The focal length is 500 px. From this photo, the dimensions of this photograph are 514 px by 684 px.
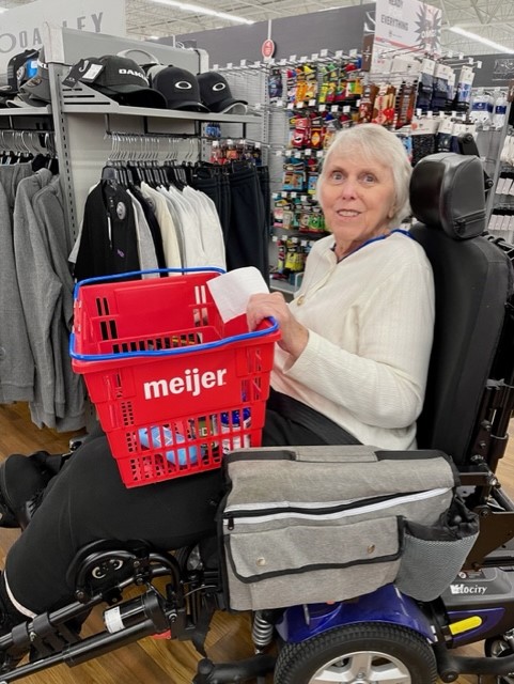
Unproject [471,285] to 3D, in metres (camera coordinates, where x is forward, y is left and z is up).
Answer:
(1.11, -0.48, 0.12)

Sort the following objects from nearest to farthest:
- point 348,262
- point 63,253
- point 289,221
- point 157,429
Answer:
point 157,429 → point 348,262 → point 63,253 → point 289,221

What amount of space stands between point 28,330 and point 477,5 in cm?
1620

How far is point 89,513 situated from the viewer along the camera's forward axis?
1.10m

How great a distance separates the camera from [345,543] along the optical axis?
0.98 metres

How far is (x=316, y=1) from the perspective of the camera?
13688mm

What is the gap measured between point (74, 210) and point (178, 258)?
531 millimetres

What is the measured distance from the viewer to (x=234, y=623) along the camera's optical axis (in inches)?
65.2

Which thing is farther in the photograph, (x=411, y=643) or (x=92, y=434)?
(x=92, y=434)

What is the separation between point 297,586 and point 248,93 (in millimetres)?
4782

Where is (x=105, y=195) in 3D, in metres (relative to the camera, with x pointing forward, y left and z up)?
(1.96, 0.60, 0.58)

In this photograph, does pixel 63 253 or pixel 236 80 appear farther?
pixel 236 80

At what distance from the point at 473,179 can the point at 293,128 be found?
11.8ft

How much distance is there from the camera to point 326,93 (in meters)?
4.06

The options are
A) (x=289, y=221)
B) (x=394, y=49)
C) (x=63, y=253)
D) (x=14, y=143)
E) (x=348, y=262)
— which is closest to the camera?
(x=348, y=262)

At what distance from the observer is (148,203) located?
2.04 m

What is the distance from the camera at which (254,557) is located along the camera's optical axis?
0.96 meters

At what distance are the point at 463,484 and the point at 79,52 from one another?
8.36 feet

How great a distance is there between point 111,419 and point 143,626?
1.94ft

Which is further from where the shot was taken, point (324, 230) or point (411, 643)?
point (324, 230)

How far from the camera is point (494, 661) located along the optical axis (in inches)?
52.6

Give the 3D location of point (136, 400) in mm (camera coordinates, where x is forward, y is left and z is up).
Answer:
(913, 221, -106)

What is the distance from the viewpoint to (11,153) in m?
2.77
